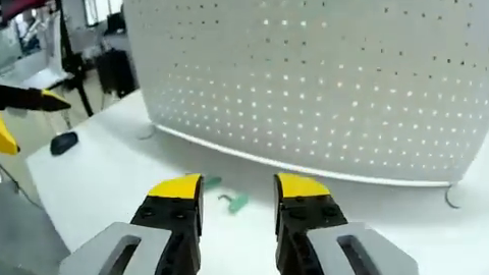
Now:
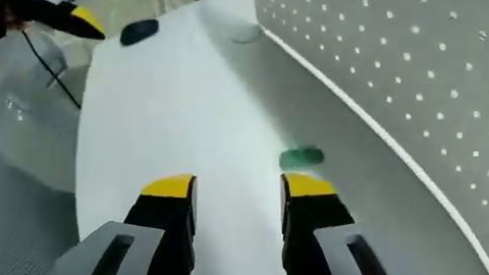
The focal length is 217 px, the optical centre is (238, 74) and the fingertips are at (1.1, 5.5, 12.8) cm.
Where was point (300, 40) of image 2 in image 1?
[193, 126]
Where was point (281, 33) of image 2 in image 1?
[175, 125]
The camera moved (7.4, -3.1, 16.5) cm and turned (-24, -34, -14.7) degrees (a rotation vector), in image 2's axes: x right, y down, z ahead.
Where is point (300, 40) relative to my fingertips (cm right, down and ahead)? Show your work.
Match in image 1: (193, 126)
Lens distortion: too large to triangulate
Depth ≈ 28.0 cm
Right of the camera ≈ 8.3 cm
Down from the camera ≈ -4.7 cm
Offset = (right, down, depth) - fingertips = (8.3, -4.7, 28.0) - (1.1, 5.5, 12.8) = (7.2, -10.2, 15.2) cm
Between the fingers? no
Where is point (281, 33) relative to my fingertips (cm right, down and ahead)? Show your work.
Match in image 1: (175, 125)
Lens distortion: too large to triangulate
Depth ≈ 31.8 cm
Right of the camera ≈ 6.5 cm
Down from the camera ≈ -6.3 cm
Offset = (right, down, depth) - fingertips = (6.5, -6.3, 31.8) - (1.1, 5.5, 12.8) = (5.4, -11.8, 19.0) cm
Between the fingers? no
